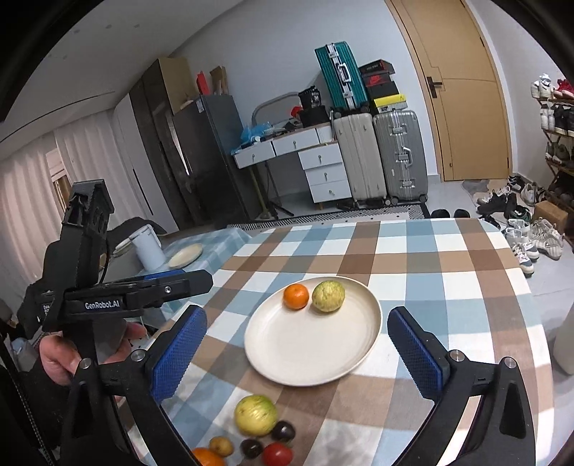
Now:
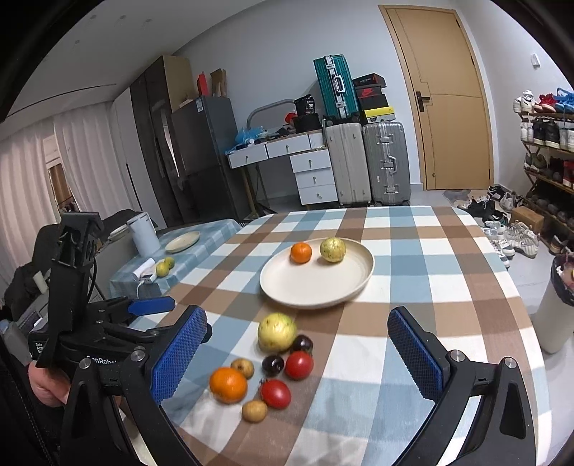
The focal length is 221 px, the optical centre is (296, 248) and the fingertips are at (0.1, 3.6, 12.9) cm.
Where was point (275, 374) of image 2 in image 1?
[253, 458]
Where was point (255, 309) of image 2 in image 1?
[241, 370]
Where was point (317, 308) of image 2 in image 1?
[306, 385]
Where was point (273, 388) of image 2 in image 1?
out of view
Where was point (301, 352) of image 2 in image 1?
[281, 442]
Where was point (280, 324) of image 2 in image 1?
[256, 413]
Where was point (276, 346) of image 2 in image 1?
[252, 434]
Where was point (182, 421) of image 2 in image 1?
out of view
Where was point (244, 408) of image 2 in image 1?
out of view
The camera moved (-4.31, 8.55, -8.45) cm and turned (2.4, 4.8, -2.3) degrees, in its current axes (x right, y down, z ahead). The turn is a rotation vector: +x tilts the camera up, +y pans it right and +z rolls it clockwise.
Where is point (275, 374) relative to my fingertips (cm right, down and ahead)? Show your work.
In image 1: (253, 458)
Lens distortion: too large to triangulate
Estimated depth ≈ 22.3 cm
Right of the camera ≈ -2.4 cm
Down from the camera ≈ 14.4 cm
From the fingertips = (right, down, depth) − fingertips = (-2.4, 14.4, 22.3) − (0.1, 3.6, 12.9) = (-2.5, 10.8, 9.4) cm
Would closing now pinch that exact spot? no
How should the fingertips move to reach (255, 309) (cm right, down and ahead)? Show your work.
In image 1: (241, 370)
Lens distortion: too large to triangulate
Estimated depth ≈ 34.9 cm
Right of the camera ≈ -6.9 cm
Down from the camera ≈ 10.0 cm
From the fingertips = (right, down, depth) − fingertips = (-6.9, 10.0, 34.9) − (0.1, 3.6, 12.9) = (-7.0, 6.4, 22.0) cm
Would closing now pinch that exact spot? no
